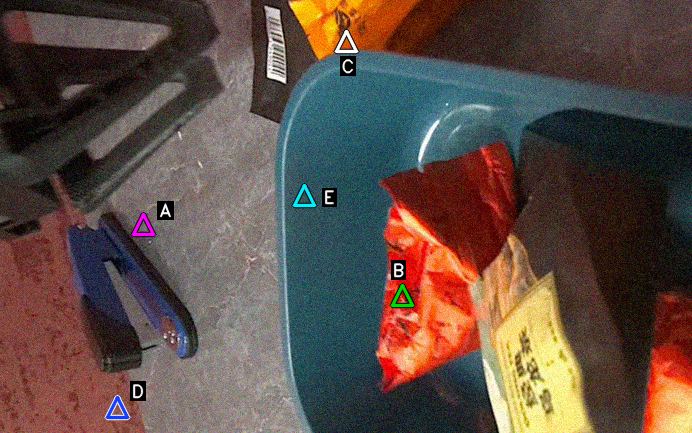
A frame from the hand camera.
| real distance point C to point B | 4.1 inches. |
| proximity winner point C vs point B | Point B. |
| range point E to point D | 21.9 inches. |
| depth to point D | 27.7 inches. |
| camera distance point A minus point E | 11.8 inches. |
